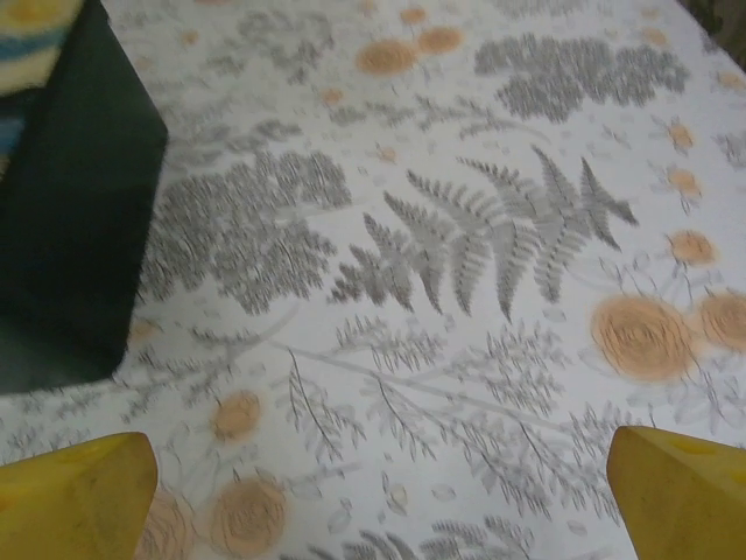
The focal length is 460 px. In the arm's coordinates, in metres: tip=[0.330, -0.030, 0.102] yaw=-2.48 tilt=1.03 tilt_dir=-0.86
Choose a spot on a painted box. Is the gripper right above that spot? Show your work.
Painted box: pixel (64, 198)
Spot straight below the gripper: (400, 511)
Offset right in the image ≈ -0.126 m
Offset up in the image ≈ 0.105 m
Image right, in the arm's axes = (cos(yaw), sin(yaw)) = (cos(-2.48), sin(-2.48)) = (-0.789, -0.614)
Image up, in the arm's axes = (-sin(yaw), cos(yaw)) = (0.614, -0.789)
Move = offset right × image right + offset up × image up = -0.126 × (-0.789, -0.614) + 0.105 × (0.614, -0.789) = (0.164, -0.005) m
Goal = tip + move = (0.330, -0.030) + (0.164, -0.005) = (0.494, -0.035) m
Length of the move = √(0.164² + (-0.005)²) = 0.164 m
Lined up (within 0.02 m)? 0.164 ≥ 0.02, so no
